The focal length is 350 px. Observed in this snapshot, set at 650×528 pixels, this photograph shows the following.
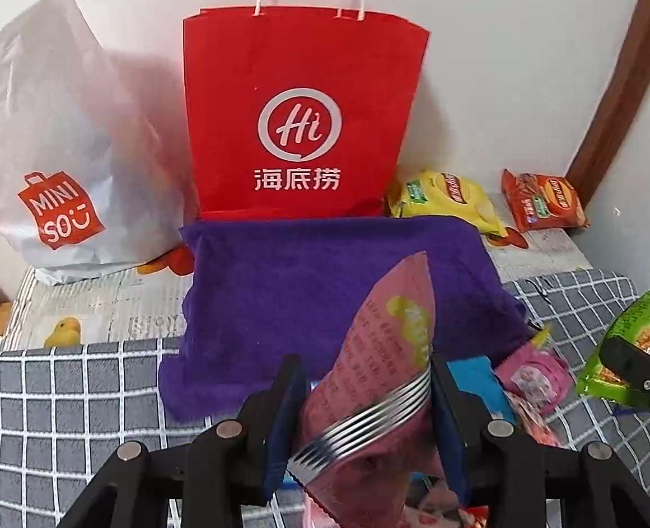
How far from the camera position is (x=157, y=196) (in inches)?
13.59

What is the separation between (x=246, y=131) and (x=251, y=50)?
0.280 feet

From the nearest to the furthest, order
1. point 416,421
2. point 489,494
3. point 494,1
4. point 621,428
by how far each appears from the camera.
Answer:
point 489,494 → point 416,421 → point 621,428 → point 494,1

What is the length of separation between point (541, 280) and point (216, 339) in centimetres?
41.5

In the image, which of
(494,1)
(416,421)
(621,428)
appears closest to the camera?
(416,421)

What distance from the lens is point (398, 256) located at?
421 mm

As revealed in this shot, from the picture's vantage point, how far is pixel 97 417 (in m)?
0.24

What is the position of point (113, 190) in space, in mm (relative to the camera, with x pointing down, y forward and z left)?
(-73, 288, 210)

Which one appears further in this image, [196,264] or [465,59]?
[465,59]

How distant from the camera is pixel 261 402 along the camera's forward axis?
0.282ft

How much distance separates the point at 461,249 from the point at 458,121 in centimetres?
21.3

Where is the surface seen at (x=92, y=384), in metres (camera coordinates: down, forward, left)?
(0.112, 0.262, 0.228)

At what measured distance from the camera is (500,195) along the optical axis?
1.895ft

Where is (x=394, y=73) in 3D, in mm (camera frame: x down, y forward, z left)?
(-186, 294, -63)

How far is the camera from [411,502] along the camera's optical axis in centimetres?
22.2

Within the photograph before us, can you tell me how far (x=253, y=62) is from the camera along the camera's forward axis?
0.887ft

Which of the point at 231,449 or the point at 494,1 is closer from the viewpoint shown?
the point at 231,449

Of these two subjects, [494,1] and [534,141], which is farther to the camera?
[534,141]

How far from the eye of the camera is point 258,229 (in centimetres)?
39.8

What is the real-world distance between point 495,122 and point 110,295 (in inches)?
23.76

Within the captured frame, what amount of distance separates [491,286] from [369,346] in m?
0.32

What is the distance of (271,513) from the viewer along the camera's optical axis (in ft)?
0.70

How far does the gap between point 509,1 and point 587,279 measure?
0.44m
